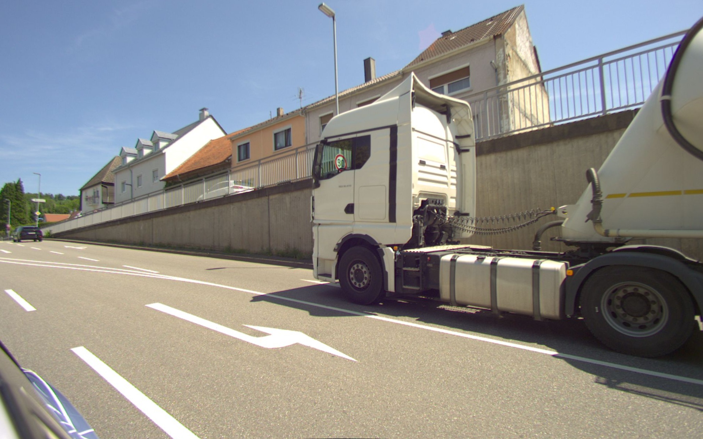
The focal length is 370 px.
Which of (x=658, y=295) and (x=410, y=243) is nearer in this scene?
(x=658, y=295)

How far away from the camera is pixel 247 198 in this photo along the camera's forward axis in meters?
15.9

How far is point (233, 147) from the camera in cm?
2987

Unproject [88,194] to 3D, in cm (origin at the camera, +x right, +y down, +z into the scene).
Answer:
(-3622, -319, 5131)

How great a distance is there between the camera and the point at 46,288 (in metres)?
8.69

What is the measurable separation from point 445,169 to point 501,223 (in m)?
2.59

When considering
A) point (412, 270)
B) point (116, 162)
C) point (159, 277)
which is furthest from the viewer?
point (116, 162)

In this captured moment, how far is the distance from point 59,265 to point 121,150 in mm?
35899

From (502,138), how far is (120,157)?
48.7 meters

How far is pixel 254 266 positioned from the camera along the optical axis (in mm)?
12654

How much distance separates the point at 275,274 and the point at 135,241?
1856cm

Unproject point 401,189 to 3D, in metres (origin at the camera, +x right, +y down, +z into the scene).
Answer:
(0.89, -0.45, 5.93)

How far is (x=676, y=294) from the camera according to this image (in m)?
3.79

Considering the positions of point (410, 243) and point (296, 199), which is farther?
point (296, 199)

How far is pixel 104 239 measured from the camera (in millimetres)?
29231

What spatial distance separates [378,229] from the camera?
6232 mm

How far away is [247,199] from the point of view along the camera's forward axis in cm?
1591

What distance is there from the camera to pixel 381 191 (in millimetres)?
6193

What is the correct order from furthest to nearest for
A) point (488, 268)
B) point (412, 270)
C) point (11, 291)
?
point (11, 291), point (412, 270), point (488, 268)

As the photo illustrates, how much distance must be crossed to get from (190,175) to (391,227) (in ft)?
104

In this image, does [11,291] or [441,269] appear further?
[11,291]

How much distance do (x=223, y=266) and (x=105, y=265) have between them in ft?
16.0

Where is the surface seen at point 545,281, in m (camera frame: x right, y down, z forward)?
(2.46, 0.75, 4.51)
